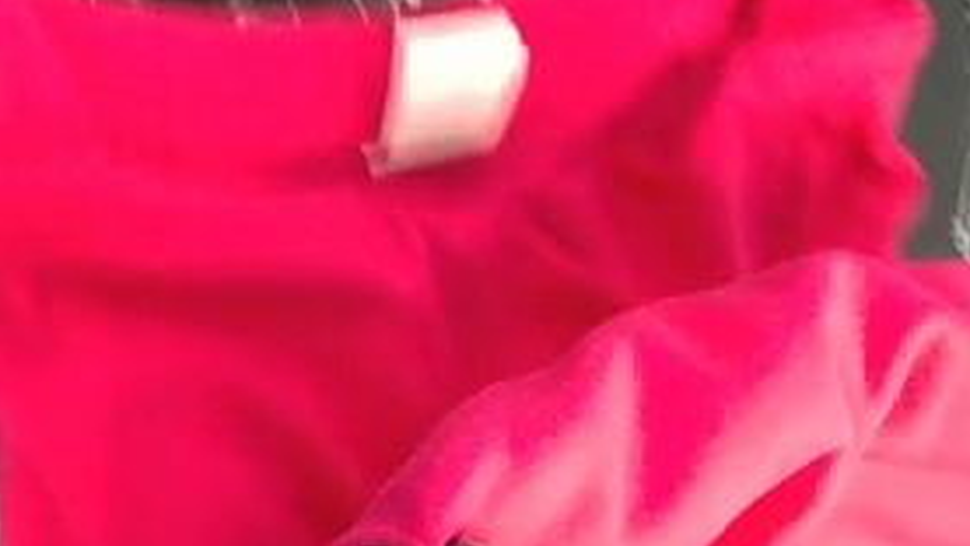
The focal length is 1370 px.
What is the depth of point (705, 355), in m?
0.181
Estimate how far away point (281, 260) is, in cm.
24.7
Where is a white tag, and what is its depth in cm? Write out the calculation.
Position in the image: (463, 64)
Edge pixels: (448, 15), (448, 159)
Apparent span = 159 − 15 = 144 px
Physical span ≈ 2.7 cm
Distance from the camera = focal length × physical span ÷ apparent span = 1370 × 2.7 ÷ 144 = 25.7 cm
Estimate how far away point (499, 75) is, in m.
0.258
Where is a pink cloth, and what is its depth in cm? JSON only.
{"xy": [775, 470], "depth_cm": 18.4}
